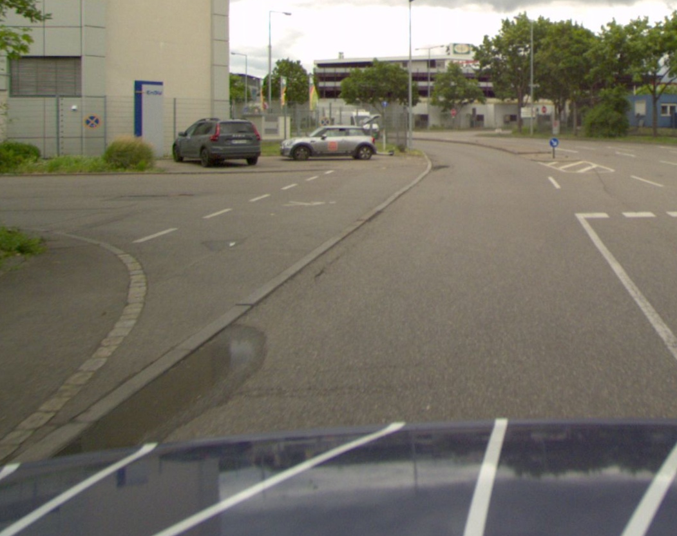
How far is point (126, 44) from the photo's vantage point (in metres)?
26.6

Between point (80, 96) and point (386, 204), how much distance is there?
18.8 m

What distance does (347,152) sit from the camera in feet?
79.7

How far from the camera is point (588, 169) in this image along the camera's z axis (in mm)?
16307

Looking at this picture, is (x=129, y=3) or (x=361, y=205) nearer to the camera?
(x=361, y=205)

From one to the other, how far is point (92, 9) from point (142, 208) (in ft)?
53.1

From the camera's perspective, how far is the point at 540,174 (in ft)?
50.8

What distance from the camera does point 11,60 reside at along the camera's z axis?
373 inches

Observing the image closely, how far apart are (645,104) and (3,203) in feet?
157

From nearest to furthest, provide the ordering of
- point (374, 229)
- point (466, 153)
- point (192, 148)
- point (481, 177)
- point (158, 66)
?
point (374, 229) < point (481, 177) < point (192, 148) < point (158, 66) < point (466, 153)

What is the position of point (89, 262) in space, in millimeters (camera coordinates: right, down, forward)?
(-2823, -181, 8375)

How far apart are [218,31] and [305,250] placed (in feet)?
74.9

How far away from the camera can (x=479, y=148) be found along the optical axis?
3394 centimetres

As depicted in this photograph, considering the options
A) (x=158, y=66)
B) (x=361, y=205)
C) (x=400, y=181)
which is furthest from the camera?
(x=158, y=66)

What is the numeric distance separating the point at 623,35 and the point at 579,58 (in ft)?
25.6

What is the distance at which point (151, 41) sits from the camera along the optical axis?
88.6 feet

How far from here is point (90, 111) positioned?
2622 centimetres

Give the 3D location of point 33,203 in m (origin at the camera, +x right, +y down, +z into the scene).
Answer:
(-6.15, -1.57, 14.78)

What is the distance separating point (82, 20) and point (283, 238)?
2099 centimetres

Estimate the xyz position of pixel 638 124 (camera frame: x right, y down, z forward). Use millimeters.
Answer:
(25715, -11577, 45255)

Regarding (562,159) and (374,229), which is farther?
(562,159)

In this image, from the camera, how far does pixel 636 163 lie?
18004 millimetres

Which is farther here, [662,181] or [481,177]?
[481,177]
